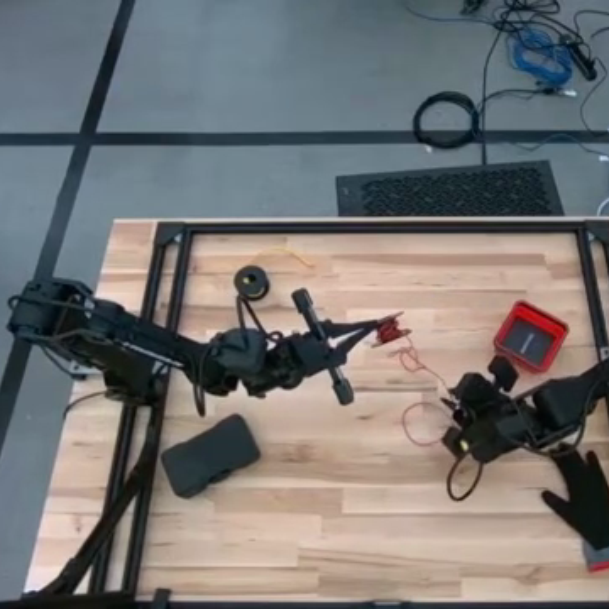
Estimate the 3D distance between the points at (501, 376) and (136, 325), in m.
0.578
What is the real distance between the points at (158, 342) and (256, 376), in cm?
14.0
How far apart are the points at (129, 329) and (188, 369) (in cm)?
11.0
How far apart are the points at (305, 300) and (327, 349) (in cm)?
8.5
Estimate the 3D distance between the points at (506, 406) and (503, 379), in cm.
7.8
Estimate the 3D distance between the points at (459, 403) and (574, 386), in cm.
18.0
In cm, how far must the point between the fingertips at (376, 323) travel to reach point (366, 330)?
2.0
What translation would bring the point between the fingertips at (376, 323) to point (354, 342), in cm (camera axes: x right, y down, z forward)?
-3.2, 2.7, -1.1
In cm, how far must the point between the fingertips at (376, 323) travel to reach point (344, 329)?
5.0
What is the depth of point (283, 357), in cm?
77.6
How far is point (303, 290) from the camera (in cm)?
76.9
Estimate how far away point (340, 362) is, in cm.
78.7
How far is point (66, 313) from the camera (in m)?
0.711
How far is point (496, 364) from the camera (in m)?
0.926
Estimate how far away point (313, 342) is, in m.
0.729
